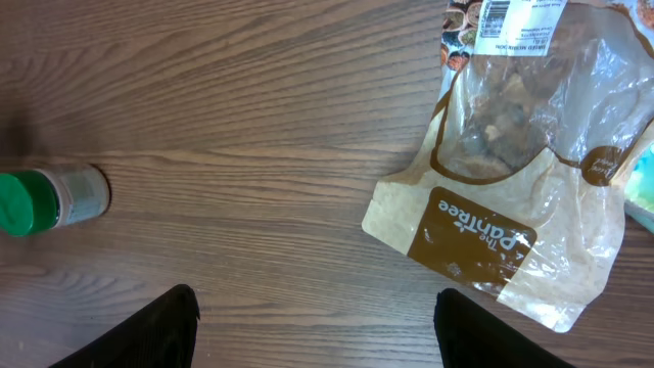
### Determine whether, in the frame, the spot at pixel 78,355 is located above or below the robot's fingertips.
Below.

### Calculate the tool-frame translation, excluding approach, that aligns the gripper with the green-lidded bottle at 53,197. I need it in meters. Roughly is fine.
Left 0.28m, then down 0.08m.

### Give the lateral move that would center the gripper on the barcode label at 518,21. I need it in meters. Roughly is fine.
Right 0.13m.

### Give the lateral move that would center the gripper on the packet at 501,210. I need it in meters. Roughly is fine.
Right 0.11m.

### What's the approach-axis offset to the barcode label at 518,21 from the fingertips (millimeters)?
~167mm.

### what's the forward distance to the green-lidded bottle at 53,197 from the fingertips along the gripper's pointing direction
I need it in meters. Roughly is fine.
~0.23m.

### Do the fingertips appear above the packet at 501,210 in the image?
No.

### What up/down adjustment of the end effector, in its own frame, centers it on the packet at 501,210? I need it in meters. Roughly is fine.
Down 0.03m.

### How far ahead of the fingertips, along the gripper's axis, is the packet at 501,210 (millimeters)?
~115mm.

